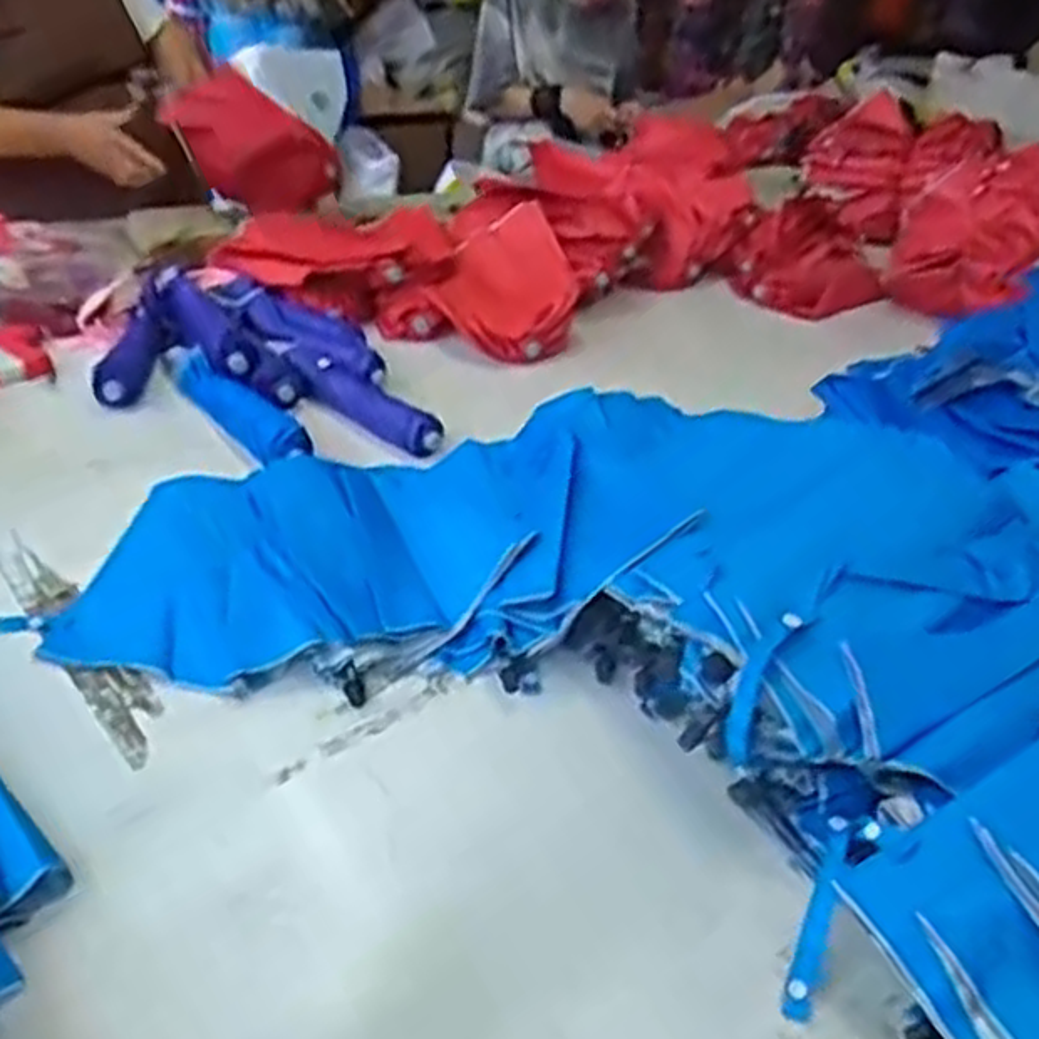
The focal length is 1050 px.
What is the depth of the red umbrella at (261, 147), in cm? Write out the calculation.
Edges: (168, 96), (317, 208)
True size ≈ 28.6 cm
Apparent size = √((317 - 168)² + (208 - 96)²) = 186 px
Distance from the camera = focal length · true size / apparent size = 1050 · 28.6 / 186 = 161.5 cm
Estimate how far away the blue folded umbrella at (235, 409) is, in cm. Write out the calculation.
Edges: (191, 352), (310, 454)
True size ≈ 17.2 cm
Apparent size = √((310 - 191)² + (454 - 352)²) = 157 px
Distance from the camera = focal length · true size / apparent size = 1050 · 17.2 / 157 = 115.0 cm
